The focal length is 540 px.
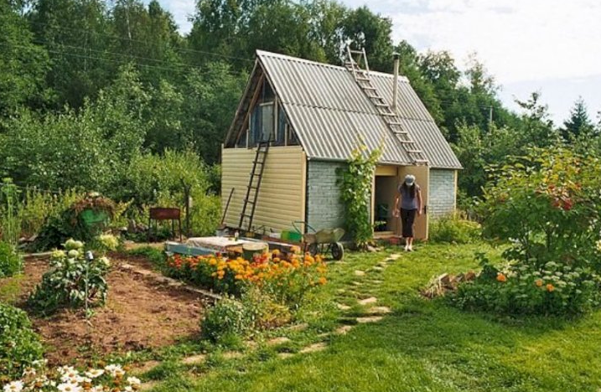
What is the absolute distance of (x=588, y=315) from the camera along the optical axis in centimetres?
619

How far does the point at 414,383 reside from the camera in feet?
14.1

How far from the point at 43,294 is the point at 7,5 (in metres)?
23.9

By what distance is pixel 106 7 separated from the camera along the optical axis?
29.9 meters

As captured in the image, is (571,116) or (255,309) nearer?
(255,309)

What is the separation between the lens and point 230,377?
172 inches

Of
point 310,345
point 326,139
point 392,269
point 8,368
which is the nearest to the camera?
point 8,368

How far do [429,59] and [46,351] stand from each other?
3962 cm

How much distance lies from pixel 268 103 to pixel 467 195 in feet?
30.0

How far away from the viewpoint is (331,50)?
32774 mm

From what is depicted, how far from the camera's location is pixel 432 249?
39.0ft

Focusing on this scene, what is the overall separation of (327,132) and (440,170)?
369cm

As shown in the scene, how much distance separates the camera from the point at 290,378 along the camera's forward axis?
434 centimetres

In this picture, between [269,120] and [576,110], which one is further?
[576,110]

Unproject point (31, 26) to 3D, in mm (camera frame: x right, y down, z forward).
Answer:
(-13689, -8635, 27438)

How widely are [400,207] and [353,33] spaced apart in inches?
870

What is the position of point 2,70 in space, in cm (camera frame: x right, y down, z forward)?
(-1261, -529, 2277)

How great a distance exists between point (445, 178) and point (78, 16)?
2235 cm

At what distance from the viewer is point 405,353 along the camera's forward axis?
5.00 metres

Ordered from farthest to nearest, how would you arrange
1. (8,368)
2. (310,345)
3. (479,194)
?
1. (479,194)
2. (310,345)
3. (8,368)

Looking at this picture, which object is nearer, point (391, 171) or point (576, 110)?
point (391, 171)

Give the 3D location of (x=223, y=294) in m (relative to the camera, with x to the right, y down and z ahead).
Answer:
(-0.95, 1.21, 6.64)

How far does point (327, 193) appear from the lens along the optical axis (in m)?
12.0
